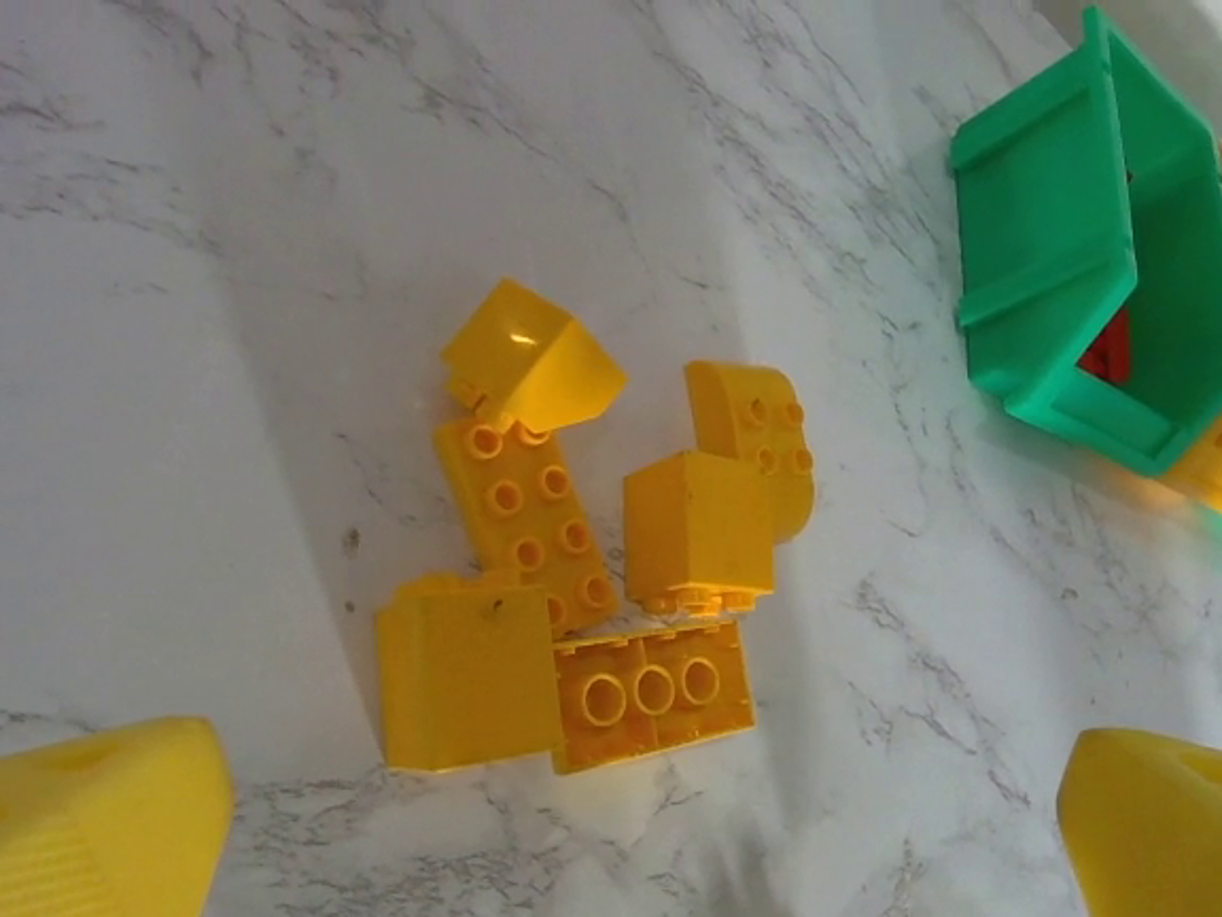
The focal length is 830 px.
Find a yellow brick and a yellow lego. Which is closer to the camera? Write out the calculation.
Yellow brick: pixel (463, 646), depth ≈ 18.5 cm
Yellow lego: pixel (525, 361), depth ≈ 20.7 cm
Depths: 18.5 < 20.7
Closer to the camera: yellow brick
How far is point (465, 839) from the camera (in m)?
0.205
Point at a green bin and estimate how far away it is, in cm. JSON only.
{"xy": [1091, 185], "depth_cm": 34.6}
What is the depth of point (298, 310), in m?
0.211
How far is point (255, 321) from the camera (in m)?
0.204
